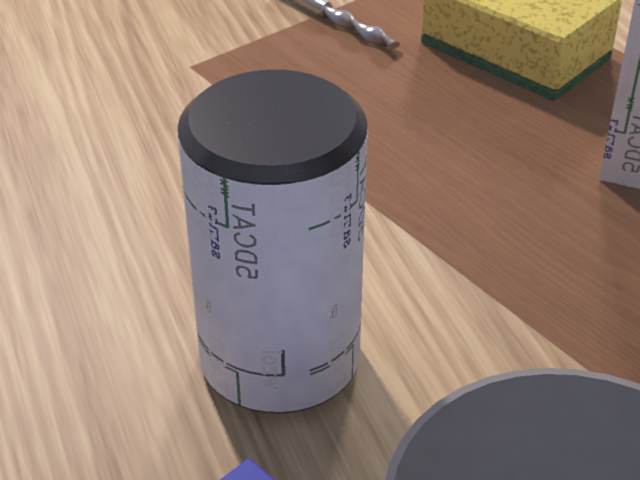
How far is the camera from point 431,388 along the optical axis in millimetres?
468

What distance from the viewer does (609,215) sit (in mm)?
550

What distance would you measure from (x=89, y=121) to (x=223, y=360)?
216mm

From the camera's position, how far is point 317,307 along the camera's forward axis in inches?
16.54

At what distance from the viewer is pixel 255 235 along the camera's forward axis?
0.39m

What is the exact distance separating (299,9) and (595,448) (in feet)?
1.20

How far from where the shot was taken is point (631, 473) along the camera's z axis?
420 mm

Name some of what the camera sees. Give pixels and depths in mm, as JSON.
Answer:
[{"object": "sponge", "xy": [525, 38], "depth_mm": 614}, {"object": "can", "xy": [275, 236], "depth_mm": 393}]

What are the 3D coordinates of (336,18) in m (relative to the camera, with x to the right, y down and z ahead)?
(0.010, -0.130, 0.679)

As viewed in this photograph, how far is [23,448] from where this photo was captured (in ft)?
1.46

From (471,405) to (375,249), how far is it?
12.9cm

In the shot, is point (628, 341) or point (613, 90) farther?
point (613, 90)

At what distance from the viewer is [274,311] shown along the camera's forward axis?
1.365 ft

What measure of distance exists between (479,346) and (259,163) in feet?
0.50

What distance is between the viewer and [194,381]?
470 mm

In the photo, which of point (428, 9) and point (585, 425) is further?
point (428, 9)

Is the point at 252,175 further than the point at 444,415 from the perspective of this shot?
No

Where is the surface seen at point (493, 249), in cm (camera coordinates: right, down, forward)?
(8.0, 0.4, 53.2)
